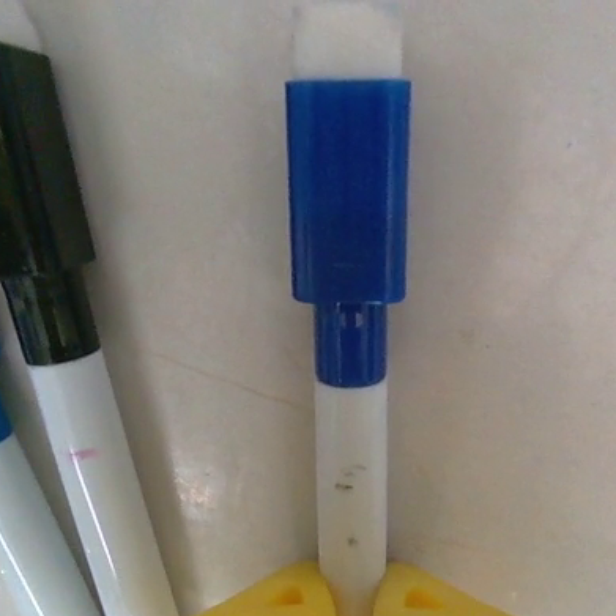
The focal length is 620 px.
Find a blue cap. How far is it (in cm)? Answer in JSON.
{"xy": [348, 126], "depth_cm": 6.3}
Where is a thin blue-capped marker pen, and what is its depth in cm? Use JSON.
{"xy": [348, 93], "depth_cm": 6.3}
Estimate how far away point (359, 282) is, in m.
0.068
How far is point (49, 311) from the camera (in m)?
0.071
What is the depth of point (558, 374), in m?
0.080
